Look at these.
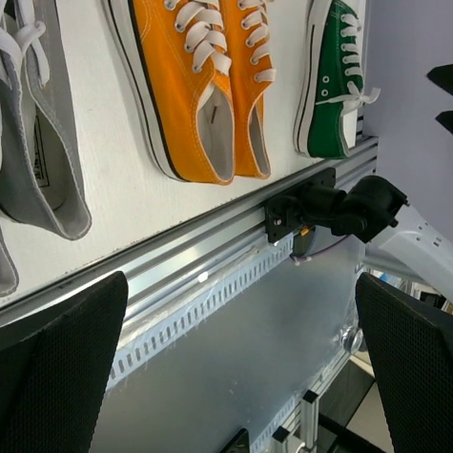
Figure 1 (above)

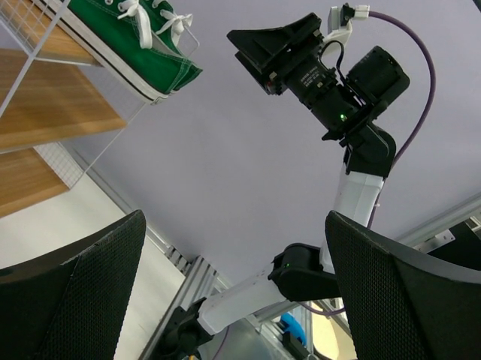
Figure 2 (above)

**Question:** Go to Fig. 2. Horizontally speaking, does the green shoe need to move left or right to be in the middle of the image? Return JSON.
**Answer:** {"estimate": "right"}

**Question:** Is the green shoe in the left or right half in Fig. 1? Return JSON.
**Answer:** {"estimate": "right"}

